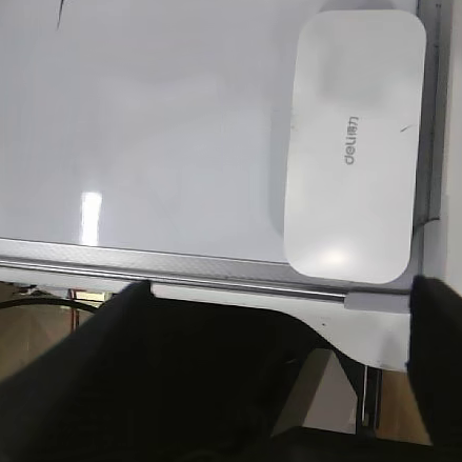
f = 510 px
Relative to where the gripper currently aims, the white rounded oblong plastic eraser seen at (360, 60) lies 4cm right and 3cm up.
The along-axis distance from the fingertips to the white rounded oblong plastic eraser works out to 16cm.
